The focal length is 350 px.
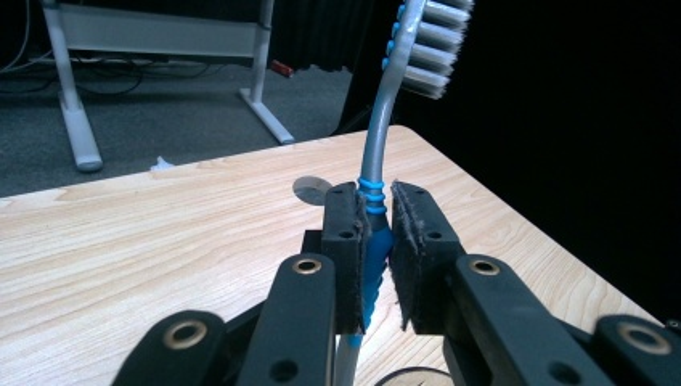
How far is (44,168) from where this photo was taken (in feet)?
3.67

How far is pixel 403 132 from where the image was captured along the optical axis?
21.93 inches

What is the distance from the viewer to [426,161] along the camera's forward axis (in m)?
0.51

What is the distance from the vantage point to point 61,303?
233mm

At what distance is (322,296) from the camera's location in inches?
2.46

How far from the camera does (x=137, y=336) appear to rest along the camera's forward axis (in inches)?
9.07

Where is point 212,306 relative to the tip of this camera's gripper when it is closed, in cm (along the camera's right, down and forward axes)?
(-10.5, 7.7, 14.7)

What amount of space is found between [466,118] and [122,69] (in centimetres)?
162.6

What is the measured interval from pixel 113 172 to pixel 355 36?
1702 millimetres

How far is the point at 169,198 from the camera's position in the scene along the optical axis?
32.5 cm

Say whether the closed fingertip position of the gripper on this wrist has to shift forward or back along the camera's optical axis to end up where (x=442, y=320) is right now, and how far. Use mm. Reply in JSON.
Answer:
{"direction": "back", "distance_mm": 32}

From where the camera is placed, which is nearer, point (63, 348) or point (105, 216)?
point (63, 348)

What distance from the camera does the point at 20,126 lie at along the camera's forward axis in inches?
48.30

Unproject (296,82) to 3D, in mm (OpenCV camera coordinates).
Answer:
(-262, -653, 2057)

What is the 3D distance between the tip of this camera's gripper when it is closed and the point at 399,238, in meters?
0.02

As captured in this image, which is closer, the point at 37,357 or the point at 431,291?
the point at 431,291

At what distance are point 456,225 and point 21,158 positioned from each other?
137.9 cm

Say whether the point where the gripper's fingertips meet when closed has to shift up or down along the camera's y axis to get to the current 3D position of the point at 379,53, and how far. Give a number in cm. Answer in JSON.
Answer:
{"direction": "up", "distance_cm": 43.8}

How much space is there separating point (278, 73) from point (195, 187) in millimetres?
1887

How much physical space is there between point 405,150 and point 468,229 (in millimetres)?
157

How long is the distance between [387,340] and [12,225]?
30.3cm

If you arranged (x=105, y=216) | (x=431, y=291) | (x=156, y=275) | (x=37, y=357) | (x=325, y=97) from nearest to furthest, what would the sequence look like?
(x=431, y=291), (x=37, y=357), (x=156, y=275), (x=105, y=216), (x=325, y=97)

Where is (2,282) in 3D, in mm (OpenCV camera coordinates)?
(-227, 60, 233)

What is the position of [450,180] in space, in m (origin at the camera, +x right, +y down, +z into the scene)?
(0.154, -0.018, 0.488)

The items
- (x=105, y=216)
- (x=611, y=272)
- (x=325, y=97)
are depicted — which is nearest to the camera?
(x=105, y=216)

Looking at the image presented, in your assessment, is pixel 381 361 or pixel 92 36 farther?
pixel 92 36

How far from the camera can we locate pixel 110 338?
0.23 metres
